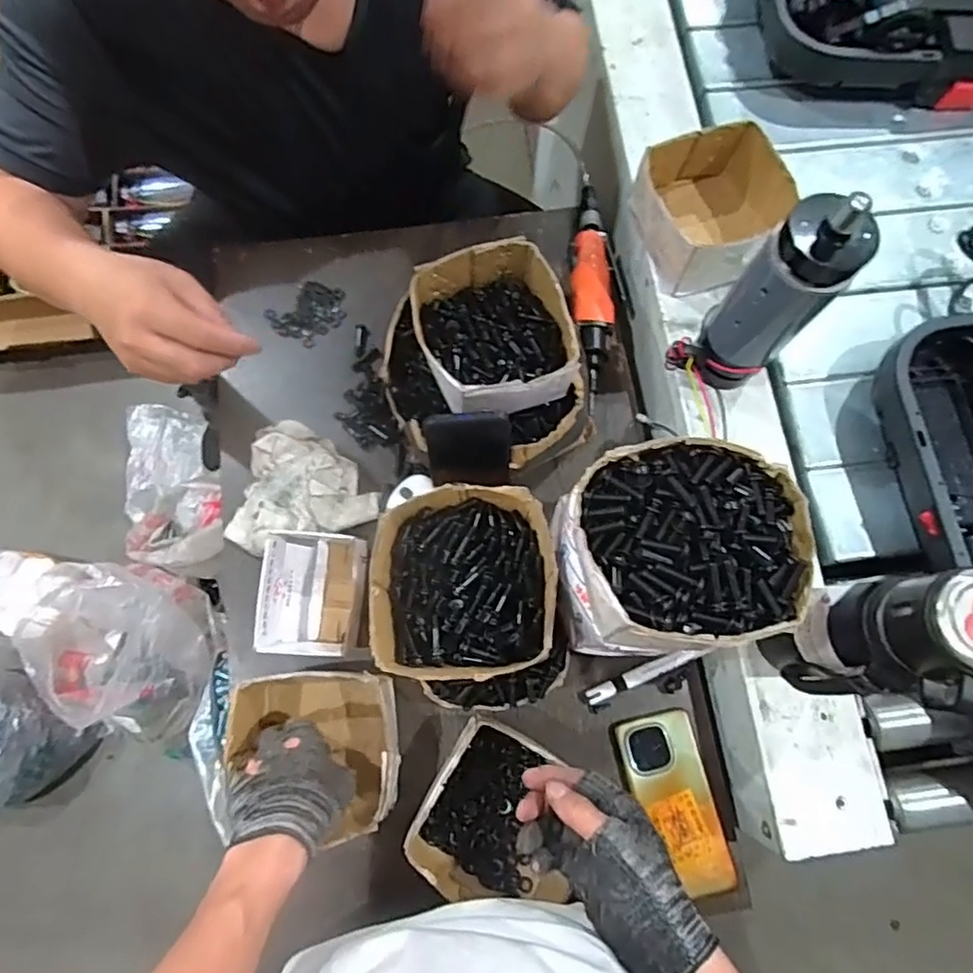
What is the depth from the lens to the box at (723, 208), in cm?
66.4
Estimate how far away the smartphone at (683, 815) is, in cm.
59.2
